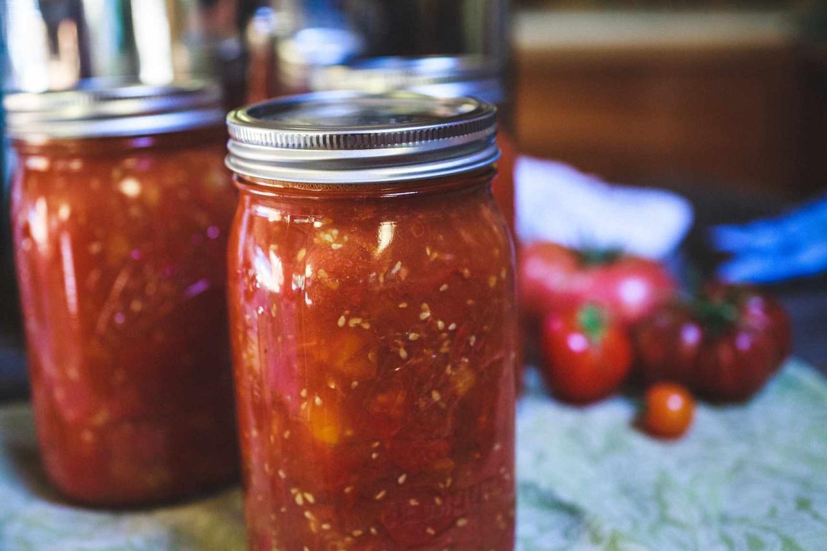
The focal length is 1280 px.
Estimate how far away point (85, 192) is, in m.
0.50
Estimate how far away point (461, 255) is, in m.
0.44
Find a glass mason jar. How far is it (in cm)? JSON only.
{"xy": [125, 288], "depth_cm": 50.3}
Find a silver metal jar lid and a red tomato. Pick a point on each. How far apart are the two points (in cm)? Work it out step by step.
Silver metal jar lid: pixel (360, 138), depth: about 41.9 cm
Red tomato: pixel (590, 281), depth: about 75.5 cm
Difference across the image: about 13.1 cm
Depth difference = 75.5 - 41.9 = 33.6 cm
Distance = sqrt(difference across the image^2 + depth difference^2) = sqrt(13.1^2 + 33.6^2) = 36.1 cm
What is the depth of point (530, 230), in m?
0.84
